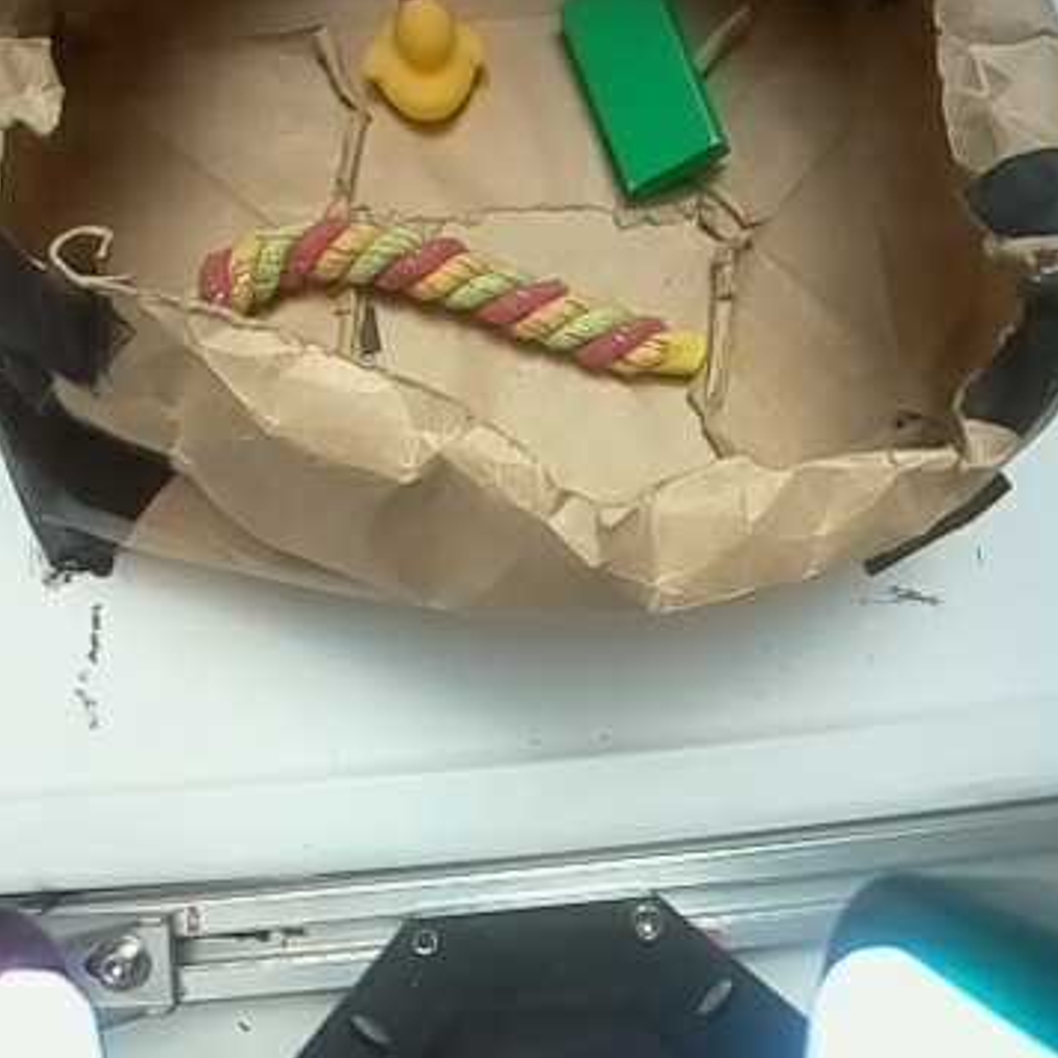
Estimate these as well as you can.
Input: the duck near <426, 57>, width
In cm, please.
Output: 3.0cm
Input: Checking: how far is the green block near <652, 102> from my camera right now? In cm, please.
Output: 27.1cm
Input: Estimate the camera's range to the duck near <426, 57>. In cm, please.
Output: 27.4cm
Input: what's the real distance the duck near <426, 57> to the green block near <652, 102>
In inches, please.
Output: 2.6in
